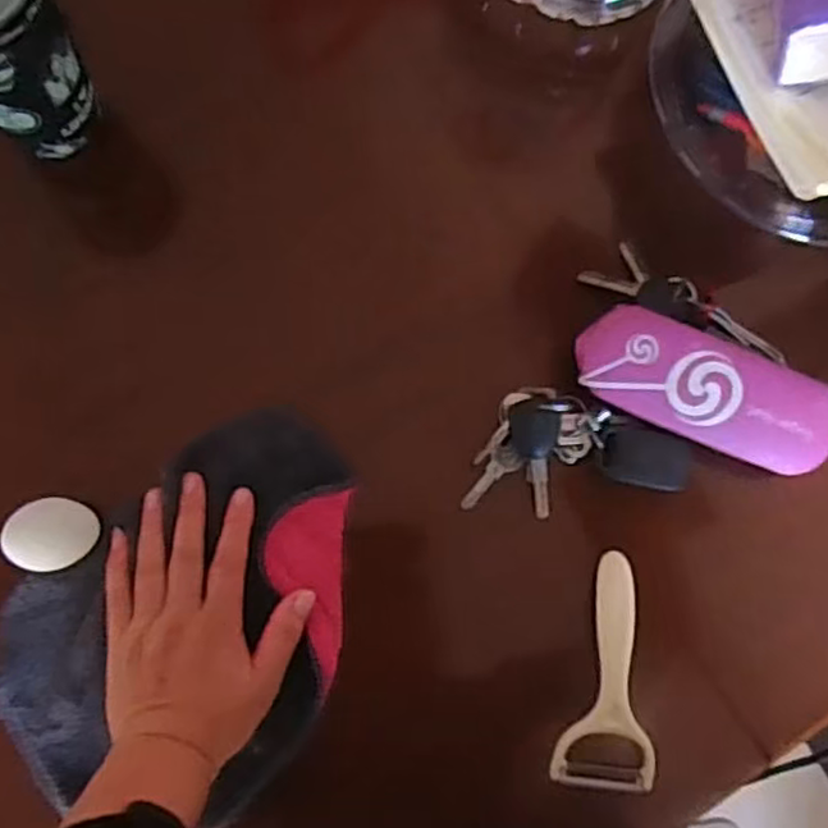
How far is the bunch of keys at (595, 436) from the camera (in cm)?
51.2
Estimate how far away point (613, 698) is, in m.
0.479
